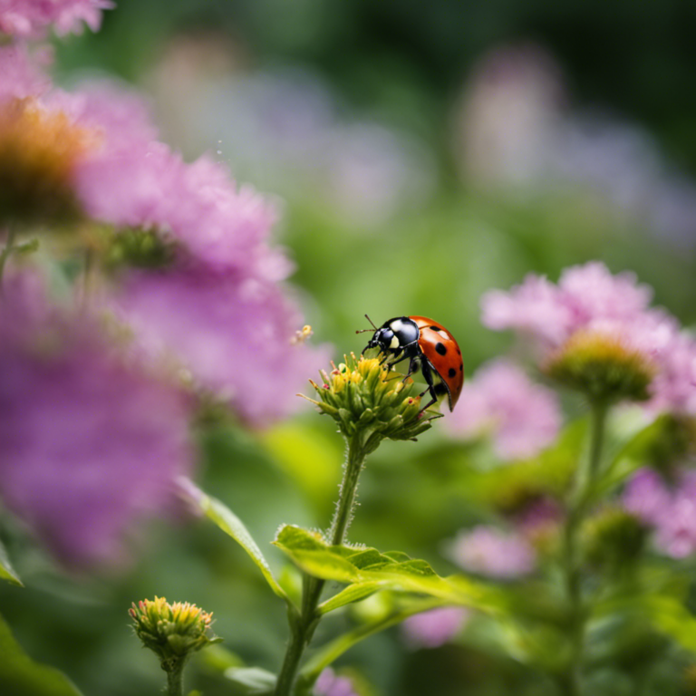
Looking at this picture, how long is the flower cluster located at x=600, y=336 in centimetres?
1.8 centimeters
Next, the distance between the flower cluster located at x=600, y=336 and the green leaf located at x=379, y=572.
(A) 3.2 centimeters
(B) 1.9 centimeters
(A) 3.2 centimeters
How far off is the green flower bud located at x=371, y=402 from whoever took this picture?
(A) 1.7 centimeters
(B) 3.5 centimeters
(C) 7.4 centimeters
(C) 7.4 centimeters
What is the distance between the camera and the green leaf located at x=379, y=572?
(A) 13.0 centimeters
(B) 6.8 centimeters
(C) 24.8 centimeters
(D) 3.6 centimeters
(B) 6.8 centimeters
